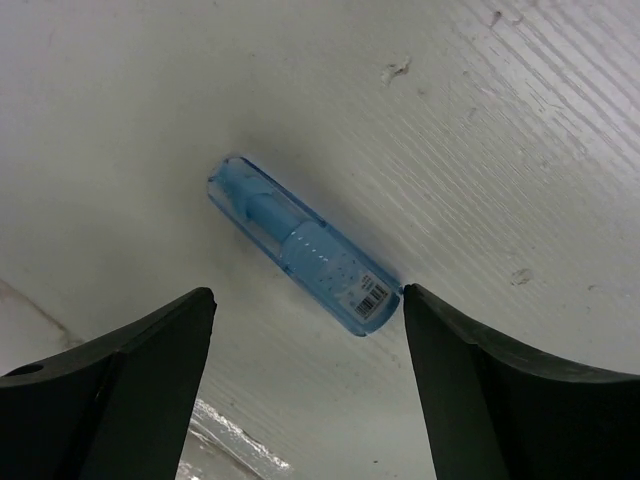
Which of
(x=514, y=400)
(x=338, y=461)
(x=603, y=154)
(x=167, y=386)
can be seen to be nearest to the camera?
(x=514, y=400)

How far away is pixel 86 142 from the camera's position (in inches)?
6.09

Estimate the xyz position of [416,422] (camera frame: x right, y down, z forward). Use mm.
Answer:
(42, 81, 176)

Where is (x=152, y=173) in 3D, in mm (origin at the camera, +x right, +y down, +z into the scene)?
(-67, -27, 155)

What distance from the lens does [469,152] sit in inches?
5.43

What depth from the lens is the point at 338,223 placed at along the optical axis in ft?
0.495

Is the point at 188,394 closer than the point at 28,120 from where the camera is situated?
Yes

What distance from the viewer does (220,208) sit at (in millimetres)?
154

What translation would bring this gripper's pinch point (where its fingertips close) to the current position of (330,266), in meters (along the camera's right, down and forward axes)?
(0.008, -0.011, -0.007)

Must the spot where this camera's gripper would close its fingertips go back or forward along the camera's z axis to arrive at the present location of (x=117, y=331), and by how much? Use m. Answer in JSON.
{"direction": "back", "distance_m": 0.049}

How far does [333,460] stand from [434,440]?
9.6 cm

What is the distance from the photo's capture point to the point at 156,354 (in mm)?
98

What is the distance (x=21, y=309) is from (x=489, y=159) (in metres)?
0.213

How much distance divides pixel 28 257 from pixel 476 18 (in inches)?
8.01

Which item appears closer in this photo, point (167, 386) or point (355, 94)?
point (167, 386)

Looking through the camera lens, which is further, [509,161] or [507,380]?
[509,161]

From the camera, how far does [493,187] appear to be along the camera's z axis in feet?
0.461

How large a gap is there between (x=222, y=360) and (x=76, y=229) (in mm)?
85

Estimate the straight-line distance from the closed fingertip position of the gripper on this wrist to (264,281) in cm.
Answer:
2.4

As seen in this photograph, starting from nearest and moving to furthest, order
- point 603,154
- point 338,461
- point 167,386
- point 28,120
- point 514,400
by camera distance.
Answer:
point 514,400 < point 167,386 < point 603,154 < point 28,120 < point 338,461

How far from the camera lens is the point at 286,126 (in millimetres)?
143

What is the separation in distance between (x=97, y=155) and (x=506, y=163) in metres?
0.155

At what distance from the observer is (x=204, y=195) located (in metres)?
0.156

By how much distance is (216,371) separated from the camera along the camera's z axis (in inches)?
7.15

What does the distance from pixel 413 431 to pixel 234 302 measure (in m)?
0.100

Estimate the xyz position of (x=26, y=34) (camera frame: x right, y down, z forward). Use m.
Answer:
(-0.109, -0.077, 0.144)

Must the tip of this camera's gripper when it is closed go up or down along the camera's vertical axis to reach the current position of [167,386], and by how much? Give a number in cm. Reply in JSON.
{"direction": "down", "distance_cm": 1.9}
